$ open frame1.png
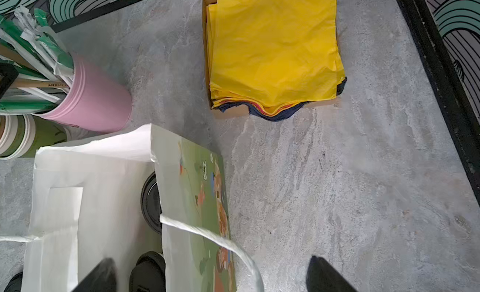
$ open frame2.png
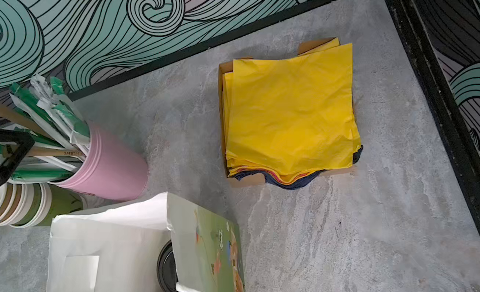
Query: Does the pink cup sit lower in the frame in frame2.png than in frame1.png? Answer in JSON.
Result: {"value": "yes"}
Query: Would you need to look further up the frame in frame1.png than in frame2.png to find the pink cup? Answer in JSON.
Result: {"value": "yes"}
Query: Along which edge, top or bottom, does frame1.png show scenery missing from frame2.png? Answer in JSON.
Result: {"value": "bottom"}
